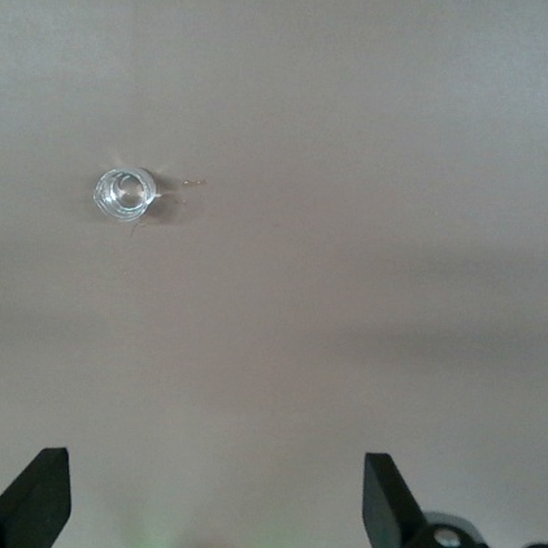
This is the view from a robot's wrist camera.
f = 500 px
The tumbler — depth? [m] -> About 0.522 m
